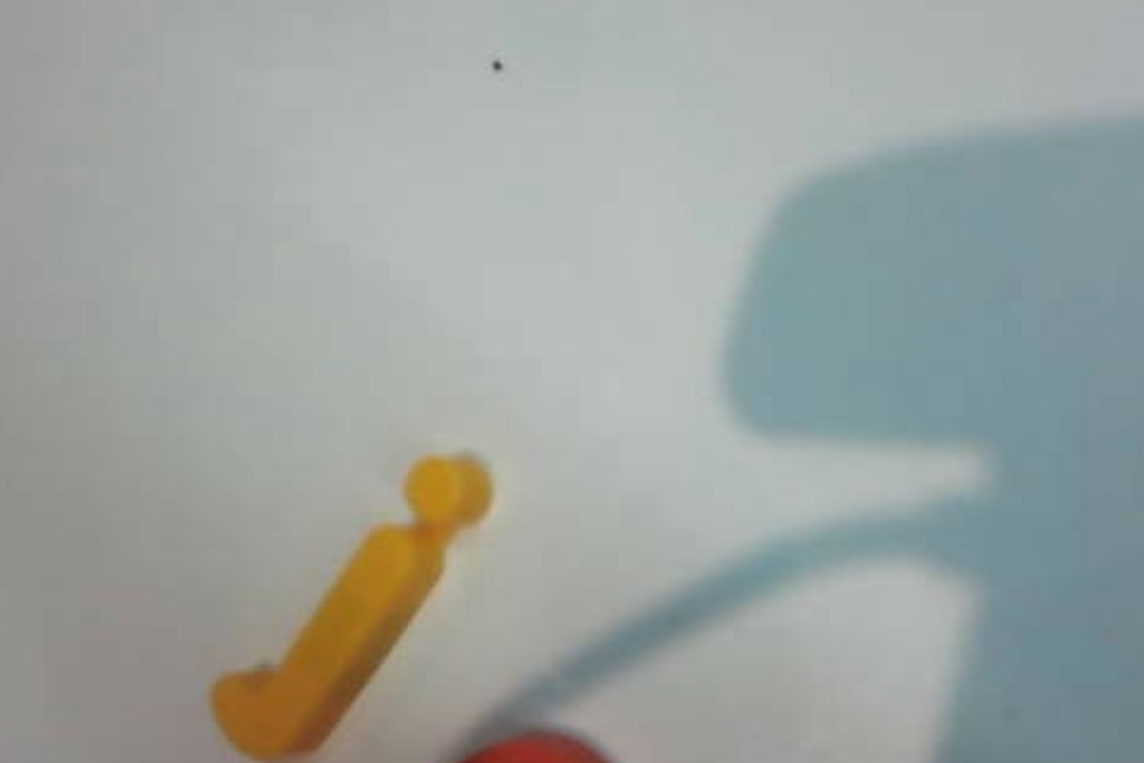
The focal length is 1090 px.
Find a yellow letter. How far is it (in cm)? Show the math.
Location: (346, 617)
Endpoints: (235, 749), (489, 470)
Apparent size = √((489 − 235)² + (749 − 470)²) = 377 px
Actual size ≈ 4.1 cm
Distance from the camera = focal length × actual size ÷ apparent size = 1090 × 4.1 ÷ 377 = 11.9 cm
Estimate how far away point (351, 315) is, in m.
0.122
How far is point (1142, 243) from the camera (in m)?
0.083
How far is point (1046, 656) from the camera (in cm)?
8.3
